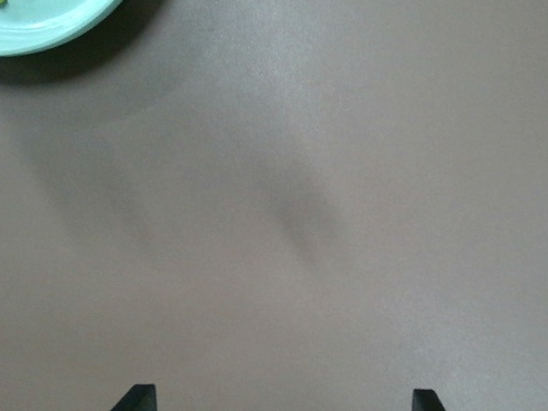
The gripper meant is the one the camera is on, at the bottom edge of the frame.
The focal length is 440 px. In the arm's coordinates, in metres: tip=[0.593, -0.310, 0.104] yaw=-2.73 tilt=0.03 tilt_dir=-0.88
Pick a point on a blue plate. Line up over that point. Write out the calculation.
Blue plate: at (54, 6)
Going straight down, the gripper lands at: (297, 334)
Error right in the picture ≈ -0.139 m
Error up in the picture ≈ 0.201 m
Picture right, in the arm's axes = (cos(yaw), sin(yaw)) = (cos(-2.73), sin(-2.73)) = (-0.916, -0.400)
Picture up, in the arm's axes = (-sin(yaw), cos(yaw)) = (0.400, -0.916)
Move = error right × picture right + error up × picture up = -0.139 × (-0.916, -0.400) + 0.201 × (0.400, -0.916) = (0.208, -0.129) m
Goal = tip + move = (0.593, -0.310) + (0.208, -0.129) = (0.801, -0.439) m
Length of the move = √(0.208² + (-0.129)²) = 0.245 m
Lined up already (within 0.02 m)? 0.245 ≥ 0.02, so no
